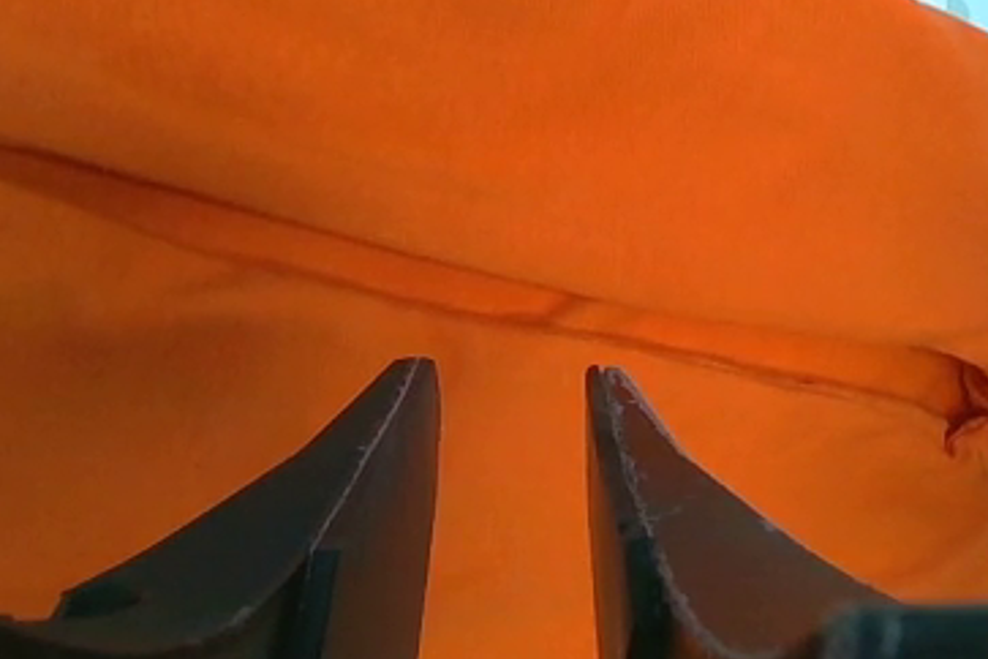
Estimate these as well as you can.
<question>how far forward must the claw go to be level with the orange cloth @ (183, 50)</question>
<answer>5.5 centimeters ahead.</answer>
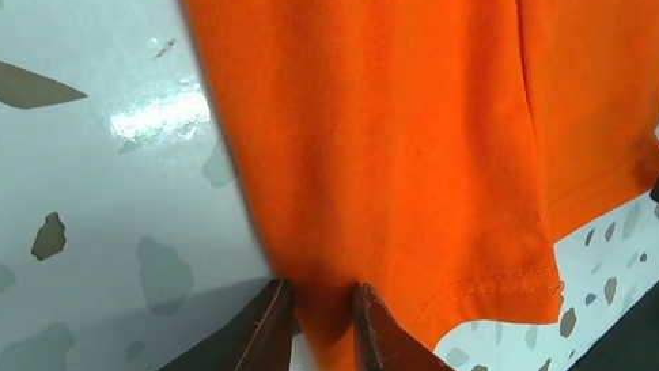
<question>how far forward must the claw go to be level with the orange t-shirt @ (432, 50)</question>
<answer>5.2 centimeters ahead.</answer>
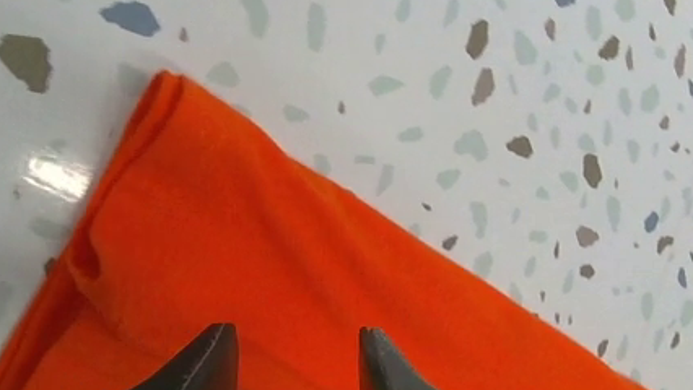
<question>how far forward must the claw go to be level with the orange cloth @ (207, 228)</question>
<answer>7.6 centimeters ahead.</answer>
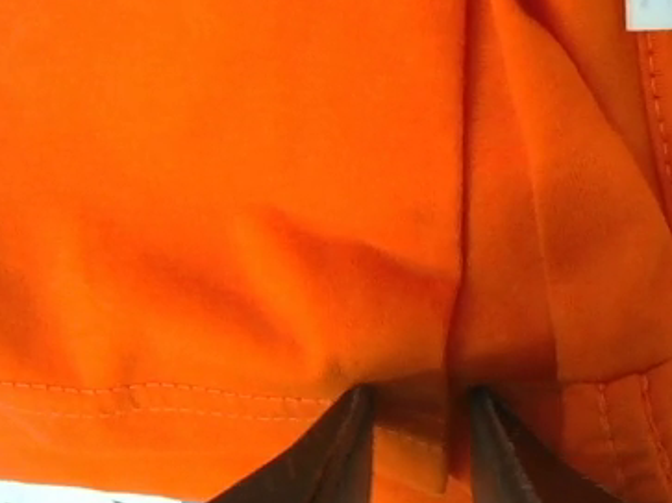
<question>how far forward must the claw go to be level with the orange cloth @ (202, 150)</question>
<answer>3.6 centimeters ahead.</answer>
